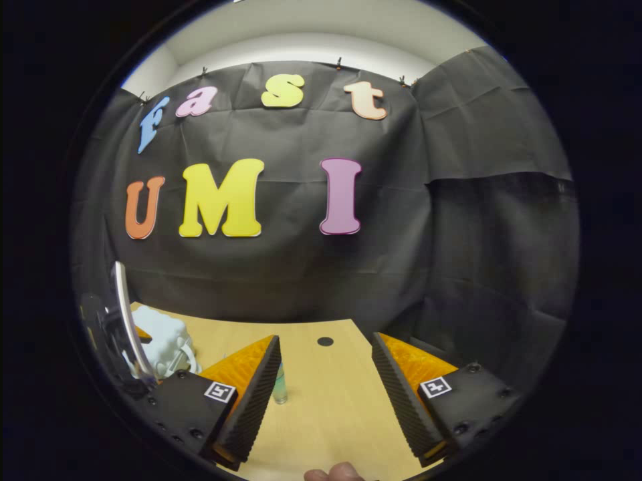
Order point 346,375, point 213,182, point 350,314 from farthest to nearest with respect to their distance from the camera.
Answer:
point 350,314, point 213,182, point 346,375

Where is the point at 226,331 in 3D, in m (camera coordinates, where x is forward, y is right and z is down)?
(0.643, -0.345, 0.369)

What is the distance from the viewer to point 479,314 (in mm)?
643

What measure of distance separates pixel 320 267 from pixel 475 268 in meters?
0.641

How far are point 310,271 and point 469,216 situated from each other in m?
0.707

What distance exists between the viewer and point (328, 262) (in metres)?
0.775

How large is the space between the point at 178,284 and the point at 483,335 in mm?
1278

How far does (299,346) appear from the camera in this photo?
0.596m

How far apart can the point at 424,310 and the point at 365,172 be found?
2.611 ft

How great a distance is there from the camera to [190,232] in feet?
2.209

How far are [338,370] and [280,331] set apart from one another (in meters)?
0.290

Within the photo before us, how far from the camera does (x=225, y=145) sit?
681 millimetres

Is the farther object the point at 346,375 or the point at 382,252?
the point at 382,252

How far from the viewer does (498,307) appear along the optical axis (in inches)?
22.27

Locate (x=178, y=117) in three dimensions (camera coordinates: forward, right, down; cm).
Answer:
(63.2, -66.4, -64.9)

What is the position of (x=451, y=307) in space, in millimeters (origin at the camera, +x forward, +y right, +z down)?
(774, 588, 343)

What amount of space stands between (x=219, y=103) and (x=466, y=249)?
1296 mm

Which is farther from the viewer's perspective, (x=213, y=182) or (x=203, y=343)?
(x=213, y=182)

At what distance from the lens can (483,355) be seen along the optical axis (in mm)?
562

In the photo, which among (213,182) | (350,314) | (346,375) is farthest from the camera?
(350,314)

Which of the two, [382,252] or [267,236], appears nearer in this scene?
[267,236]

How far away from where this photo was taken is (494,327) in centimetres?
56.1

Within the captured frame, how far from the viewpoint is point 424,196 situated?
881mm
